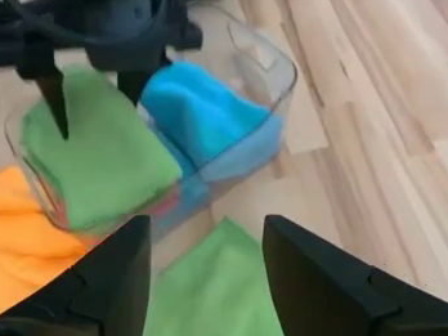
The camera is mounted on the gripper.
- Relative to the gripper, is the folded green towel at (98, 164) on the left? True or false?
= True
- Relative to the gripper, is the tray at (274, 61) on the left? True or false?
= False
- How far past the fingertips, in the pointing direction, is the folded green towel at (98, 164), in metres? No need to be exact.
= 0.25
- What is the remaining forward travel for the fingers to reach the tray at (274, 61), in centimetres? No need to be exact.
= 43
